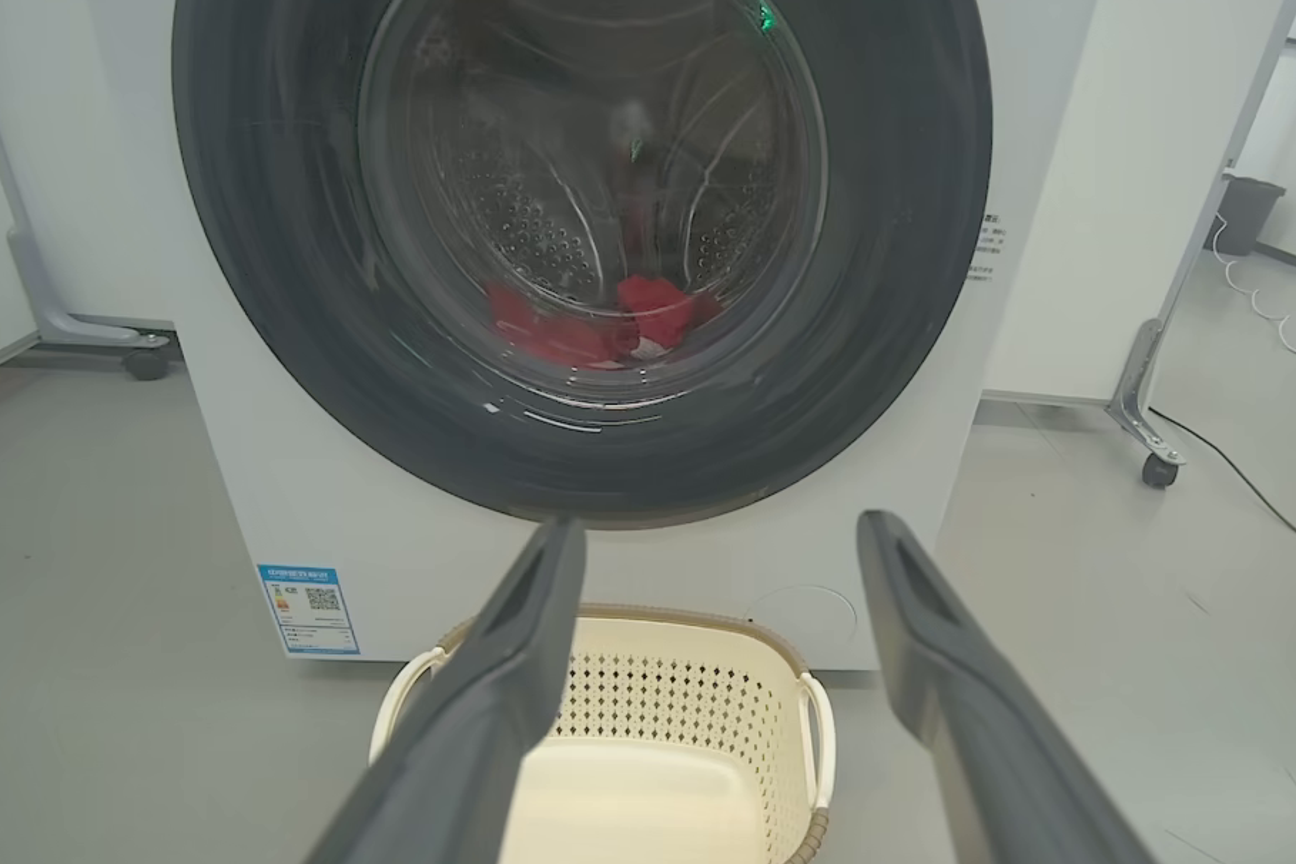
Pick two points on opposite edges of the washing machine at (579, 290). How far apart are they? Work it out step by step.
Actual size ~ 54.4 cm
Edges: (170, 290), (1007, 290)
Size in the image = 1007 - 170 = 837 px
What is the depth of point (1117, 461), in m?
1.151
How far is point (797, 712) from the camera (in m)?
0.488
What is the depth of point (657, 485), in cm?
50.2
